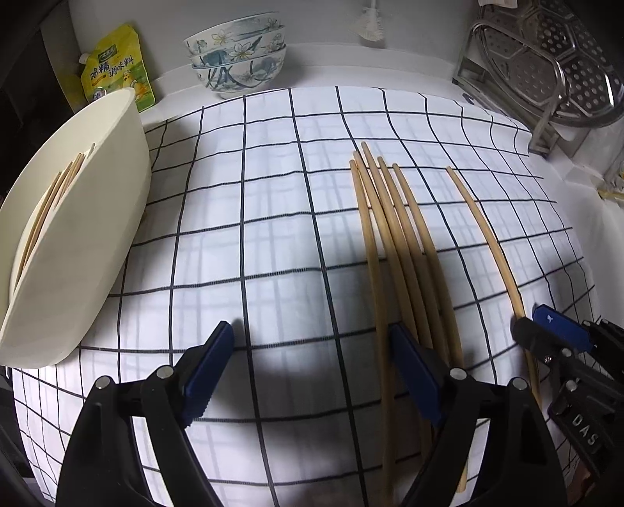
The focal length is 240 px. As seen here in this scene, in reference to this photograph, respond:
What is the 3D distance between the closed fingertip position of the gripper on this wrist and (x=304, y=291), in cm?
1.9

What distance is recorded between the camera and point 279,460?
89 millimetres

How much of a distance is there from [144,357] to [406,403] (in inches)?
5.93

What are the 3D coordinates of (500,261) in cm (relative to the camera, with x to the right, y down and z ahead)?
(14.1, 0.0, 13.7)

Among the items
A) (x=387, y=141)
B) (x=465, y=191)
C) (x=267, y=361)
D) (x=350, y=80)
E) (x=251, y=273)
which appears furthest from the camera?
(x=350, y=80)

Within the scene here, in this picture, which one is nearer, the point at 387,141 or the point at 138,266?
the point at 138,266

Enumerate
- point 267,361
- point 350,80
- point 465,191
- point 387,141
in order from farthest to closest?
point 350,80, point 387,141, point 465,191, point 267,361

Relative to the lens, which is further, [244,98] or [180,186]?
[244,98]

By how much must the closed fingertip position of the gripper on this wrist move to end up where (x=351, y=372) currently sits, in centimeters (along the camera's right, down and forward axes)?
(2.0, 2.1, -2.0)

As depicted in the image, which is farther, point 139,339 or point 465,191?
point 465,191

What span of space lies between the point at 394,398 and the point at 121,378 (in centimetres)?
16.3

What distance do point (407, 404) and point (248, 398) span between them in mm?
82

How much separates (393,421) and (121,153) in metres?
0.215

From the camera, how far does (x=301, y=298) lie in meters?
0.128

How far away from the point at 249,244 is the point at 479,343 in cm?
15.6

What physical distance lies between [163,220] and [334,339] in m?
0.145

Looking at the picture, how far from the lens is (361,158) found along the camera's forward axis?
17.5cm

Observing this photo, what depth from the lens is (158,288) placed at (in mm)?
129

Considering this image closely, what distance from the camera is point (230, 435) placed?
0.094m

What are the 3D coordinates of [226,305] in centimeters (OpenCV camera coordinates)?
(-4.7, 2.5, 12.5)

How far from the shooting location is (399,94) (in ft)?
0.628

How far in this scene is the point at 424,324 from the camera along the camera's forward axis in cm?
11.9

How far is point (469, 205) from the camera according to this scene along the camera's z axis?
159 millimetres

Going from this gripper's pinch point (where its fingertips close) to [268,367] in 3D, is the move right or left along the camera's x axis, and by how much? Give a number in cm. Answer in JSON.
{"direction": "left", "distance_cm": 2.1}

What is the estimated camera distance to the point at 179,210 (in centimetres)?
15.5

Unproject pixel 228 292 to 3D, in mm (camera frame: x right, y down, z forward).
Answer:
(-47, 17, 129)

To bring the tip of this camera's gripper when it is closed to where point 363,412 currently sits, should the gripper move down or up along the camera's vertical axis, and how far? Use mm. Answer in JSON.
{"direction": "down", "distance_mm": 41}
